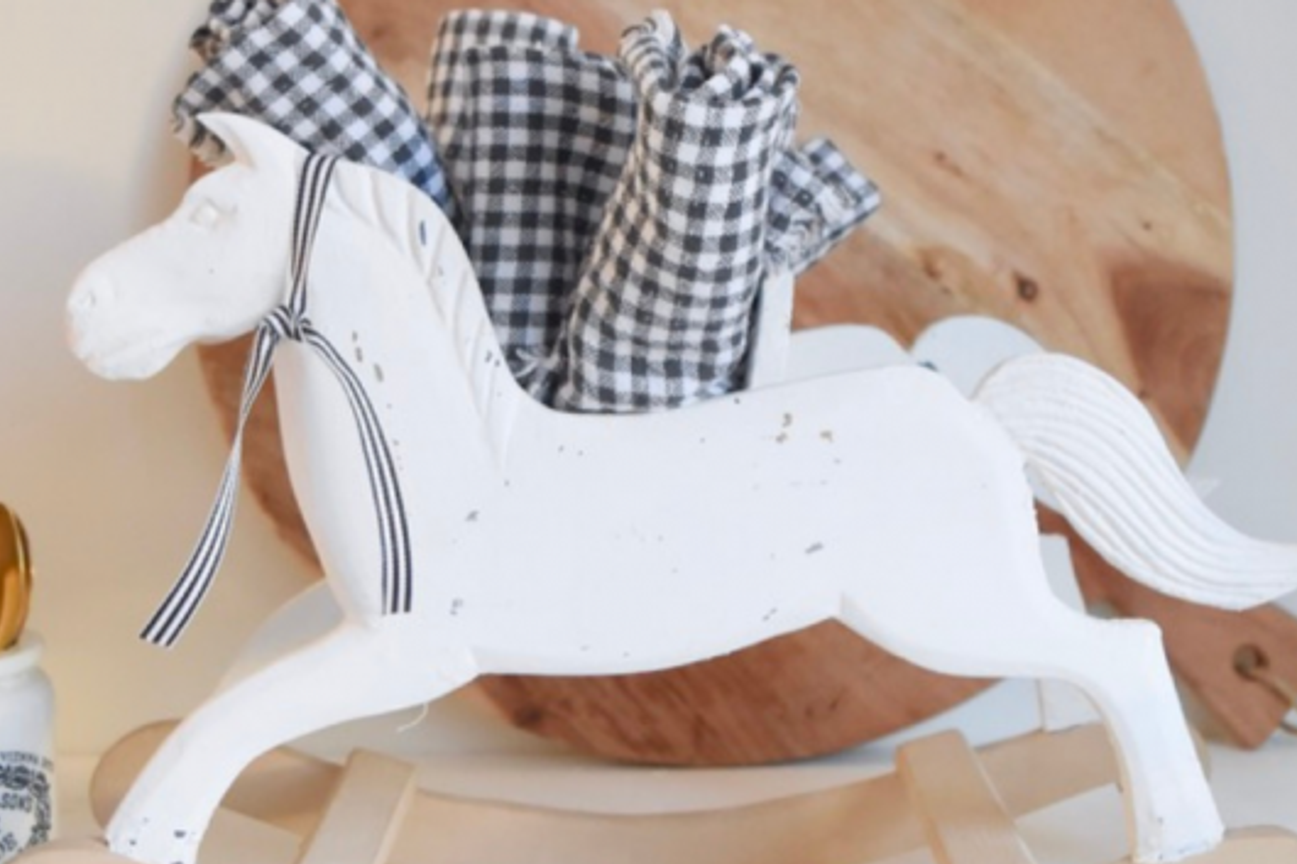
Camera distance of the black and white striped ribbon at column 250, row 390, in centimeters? Depth: 92 centimeters.
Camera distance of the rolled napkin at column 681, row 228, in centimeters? Depth: 90 centimeters.
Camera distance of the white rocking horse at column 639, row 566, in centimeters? Depth: 94 centimeters.
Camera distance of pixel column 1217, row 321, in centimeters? Depth: 119 centimeters.
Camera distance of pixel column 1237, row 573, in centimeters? Depth: 99 centimeters.
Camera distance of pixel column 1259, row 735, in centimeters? Depth: 124 centimeters.
